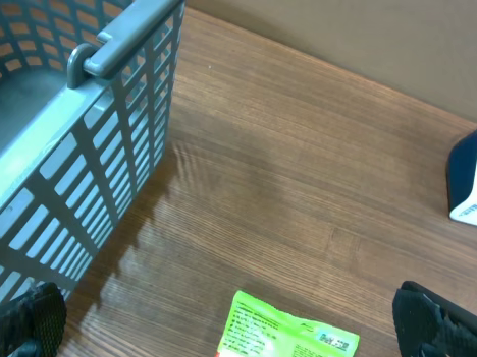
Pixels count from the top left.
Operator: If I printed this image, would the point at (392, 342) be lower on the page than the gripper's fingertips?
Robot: Yes
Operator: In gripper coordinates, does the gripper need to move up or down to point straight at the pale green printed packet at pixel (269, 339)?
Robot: Down
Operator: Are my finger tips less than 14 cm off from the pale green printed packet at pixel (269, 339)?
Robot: No
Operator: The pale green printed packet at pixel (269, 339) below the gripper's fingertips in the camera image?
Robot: Yes
